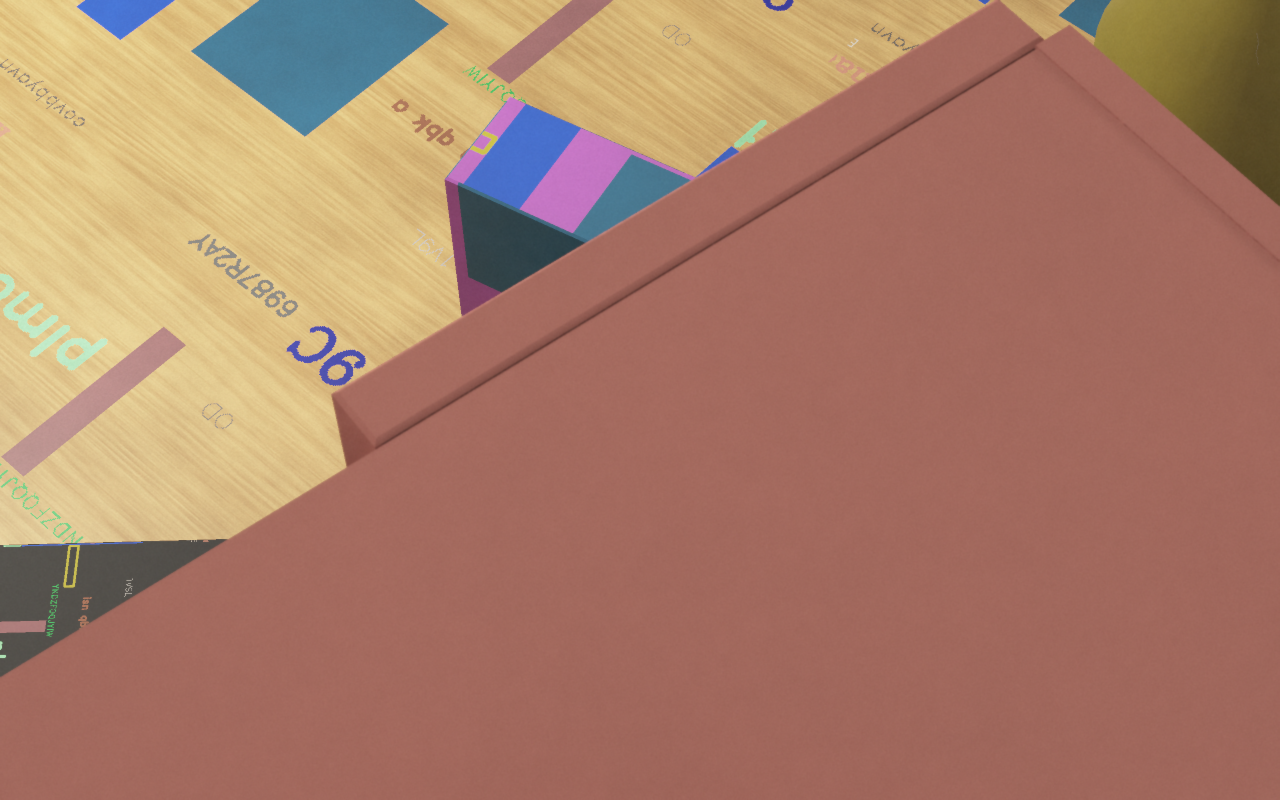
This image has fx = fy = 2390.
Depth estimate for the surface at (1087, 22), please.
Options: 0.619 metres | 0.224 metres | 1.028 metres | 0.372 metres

1.028 metres

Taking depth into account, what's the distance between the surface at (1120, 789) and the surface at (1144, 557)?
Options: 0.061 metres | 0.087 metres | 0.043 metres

0.043 metres

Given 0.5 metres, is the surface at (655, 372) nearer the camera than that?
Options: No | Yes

Yes

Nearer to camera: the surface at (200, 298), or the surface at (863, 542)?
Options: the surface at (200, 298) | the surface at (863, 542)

the surface at (863, 542)

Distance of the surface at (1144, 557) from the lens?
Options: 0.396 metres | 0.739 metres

0.396 metres

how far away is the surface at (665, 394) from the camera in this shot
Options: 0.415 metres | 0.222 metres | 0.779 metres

0.415 metres

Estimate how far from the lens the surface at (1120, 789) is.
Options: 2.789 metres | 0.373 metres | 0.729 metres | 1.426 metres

0.373 metres

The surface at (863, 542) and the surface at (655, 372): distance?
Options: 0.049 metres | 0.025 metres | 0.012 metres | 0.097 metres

0.049 metres

